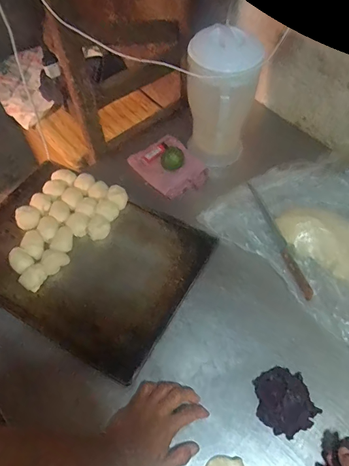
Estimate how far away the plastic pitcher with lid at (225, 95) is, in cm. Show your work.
Edges: (233, 25), (201, 160)
Physical size ≈ 29.1 cm
Apparent size = √((233 − 201)² + (160 − 25)²) = 139 px
Focal length ≈ 370 px
Distance from the camera = focal length × physical size / apparent size = 370 × 29.1 / 139 = 77.5 cm
